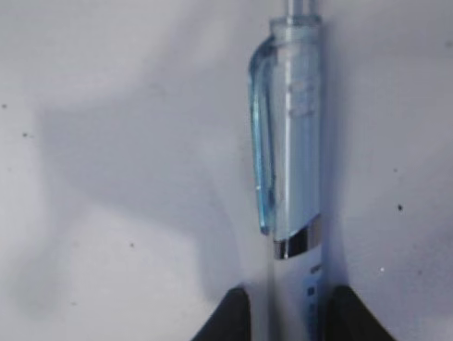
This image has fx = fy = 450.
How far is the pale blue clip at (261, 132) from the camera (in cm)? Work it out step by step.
Actual size ~ 4.2 cm
Edge pixels: (261, 232), (262, 44)
Size in pixels = sqrt((262 - 261)**2 + (232 - 44)**2) = 188 px
Distance = focal length * actual size / size in pixels = 450 * 4.2 / 188 = 10.1 cm
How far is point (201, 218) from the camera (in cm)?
11.4
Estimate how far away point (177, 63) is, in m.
0.10
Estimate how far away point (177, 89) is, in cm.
10.4
